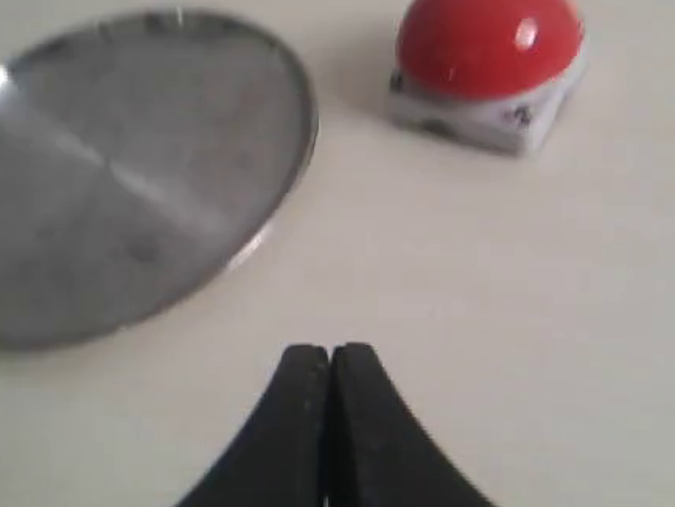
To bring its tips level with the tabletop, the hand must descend 188 millimeters.
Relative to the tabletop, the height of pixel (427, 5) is 65 millimeters.
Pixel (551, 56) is 46 millimeters above the tabletop.
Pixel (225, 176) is 0 millimeters above the tabletop.
